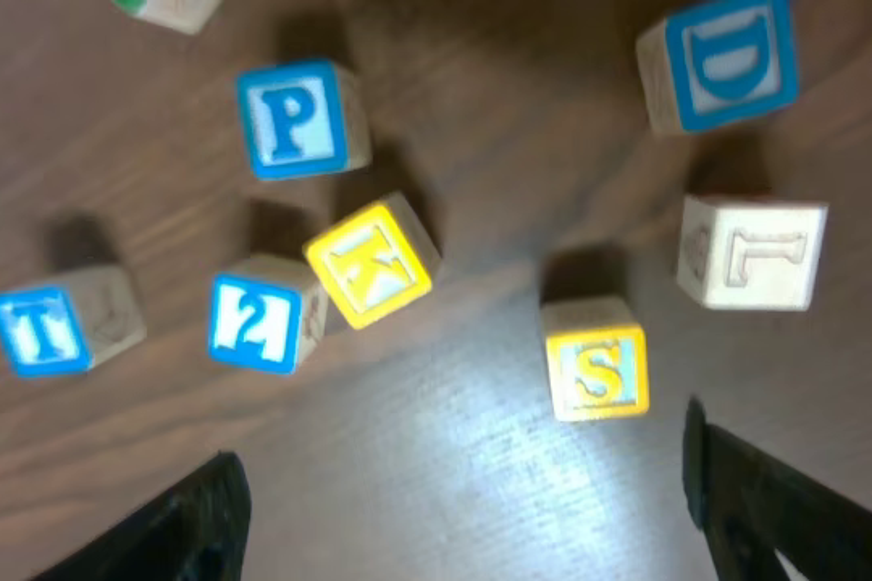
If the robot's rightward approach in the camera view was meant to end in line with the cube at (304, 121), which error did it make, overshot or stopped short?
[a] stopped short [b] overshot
[b]
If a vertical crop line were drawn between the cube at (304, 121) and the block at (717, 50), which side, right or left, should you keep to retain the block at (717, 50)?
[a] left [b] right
[b]
